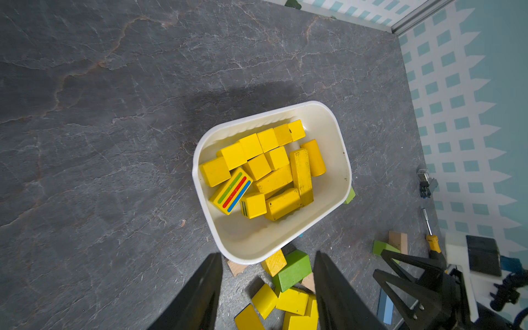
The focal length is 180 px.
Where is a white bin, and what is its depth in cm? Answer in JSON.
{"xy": [248, 239], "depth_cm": 26.6}
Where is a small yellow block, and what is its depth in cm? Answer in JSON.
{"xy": [215, 173], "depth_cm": 24.0}
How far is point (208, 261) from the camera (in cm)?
8.5
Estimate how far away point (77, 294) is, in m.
0.191
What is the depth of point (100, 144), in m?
0.214
